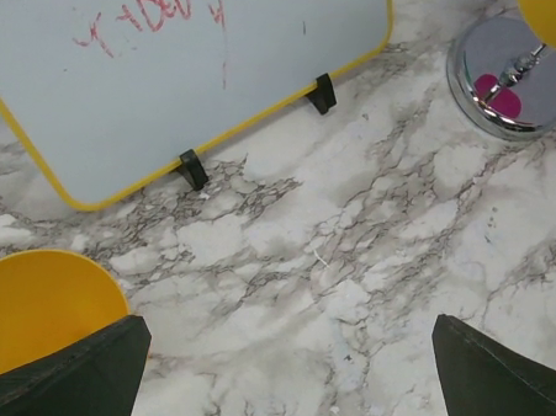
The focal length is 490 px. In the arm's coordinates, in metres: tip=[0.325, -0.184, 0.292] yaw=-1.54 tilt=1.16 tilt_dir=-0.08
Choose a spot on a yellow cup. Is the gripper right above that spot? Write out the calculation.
Yellow cup: at (35, 302)
Going straight down, the gripper lands at: (224, 373)
Offset right in the image ≈ -0.122 m
Offset up in the image ≈ 0.034 m
Image right, in the arm's axes = (cos(yaw), sin(yaw)) = (cos(-1.54), sin(-1.54)) = (0.031, -1.000)
Image up, in the arm's axes = (-sin(yaw), cos(yaw)) = (1.000, 0.031)
Move = offset right × image right + offset up × image up = -0.122 × (0.031, -1.000) + 0.034 × (1.000, 0.031) = (0.030, 0.123) m
Target = tip + move = (0.325, -0.184) + (0.030, 0.123) = (0.355, -0.061) m
Distance to move = √(0.030² + 0.123²) = 0.127 m
Lined up (within 0.02 m)? 0.127 ≥ 0.02, so no
